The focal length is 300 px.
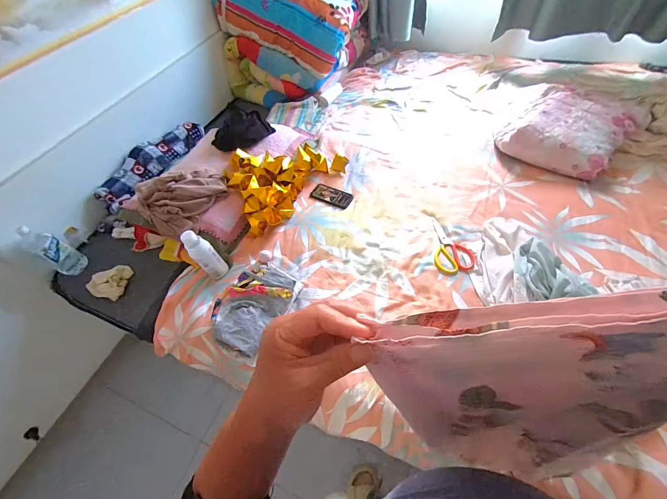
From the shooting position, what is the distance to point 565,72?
5.004ft

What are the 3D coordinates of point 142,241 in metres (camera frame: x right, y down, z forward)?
(-0.662, -0.027, 1.045)

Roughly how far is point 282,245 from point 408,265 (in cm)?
41.2

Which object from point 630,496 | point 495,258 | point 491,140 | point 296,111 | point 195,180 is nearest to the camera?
point 630,496

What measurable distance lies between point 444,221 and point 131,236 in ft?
3.595

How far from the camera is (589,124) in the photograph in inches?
42.42

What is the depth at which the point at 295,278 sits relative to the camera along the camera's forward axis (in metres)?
0.926

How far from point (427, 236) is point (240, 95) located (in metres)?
1.232

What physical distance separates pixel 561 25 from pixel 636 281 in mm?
1394

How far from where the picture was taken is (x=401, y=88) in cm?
147.1

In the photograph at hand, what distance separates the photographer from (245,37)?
1.396 metres

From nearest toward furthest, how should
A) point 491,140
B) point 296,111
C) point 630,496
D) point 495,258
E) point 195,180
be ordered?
point 630,496 → point 495,258 → point 195,180 → point 491,140 → point 296,111

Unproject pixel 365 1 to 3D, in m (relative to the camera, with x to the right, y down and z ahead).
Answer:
(0.157, -1.223, 1.481)

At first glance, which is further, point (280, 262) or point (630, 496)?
point (280, 262)

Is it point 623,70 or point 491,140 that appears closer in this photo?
point 491,140

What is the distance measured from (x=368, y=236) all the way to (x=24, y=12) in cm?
123.1

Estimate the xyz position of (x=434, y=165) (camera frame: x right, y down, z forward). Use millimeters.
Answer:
(390, -328, 1167)

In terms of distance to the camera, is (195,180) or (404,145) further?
(404,145)

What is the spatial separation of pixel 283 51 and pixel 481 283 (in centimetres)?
134.3

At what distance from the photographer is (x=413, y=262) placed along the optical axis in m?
0.920

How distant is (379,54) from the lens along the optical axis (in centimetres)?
164.4

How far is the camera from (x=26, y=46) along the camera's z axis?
2.956 feet

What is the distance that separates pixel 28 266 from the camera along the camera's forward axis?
0.914 metres
